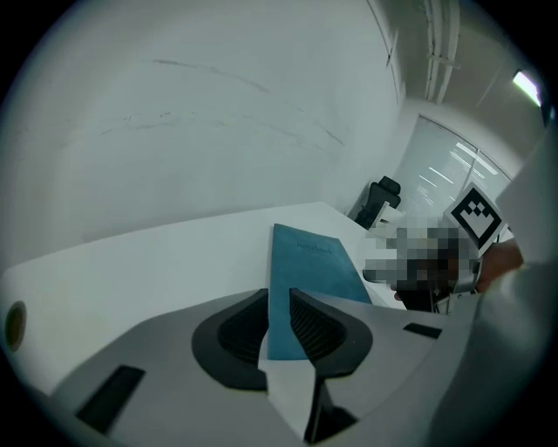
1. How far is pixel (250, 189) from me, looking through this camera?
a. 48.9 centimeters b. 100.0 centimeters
a
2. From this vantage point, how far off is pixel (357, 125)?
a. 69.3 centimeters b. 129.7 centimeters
a
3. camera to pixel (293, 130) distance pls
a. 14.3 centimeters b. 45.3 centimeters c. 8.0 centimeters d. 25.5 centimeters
b
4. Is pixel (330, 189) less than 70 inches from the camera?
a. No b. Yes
b
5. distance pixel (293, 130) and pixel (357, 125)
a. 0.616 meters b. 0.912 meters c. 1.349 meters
a
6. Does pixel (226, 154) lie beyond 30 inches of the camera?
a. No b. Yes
a
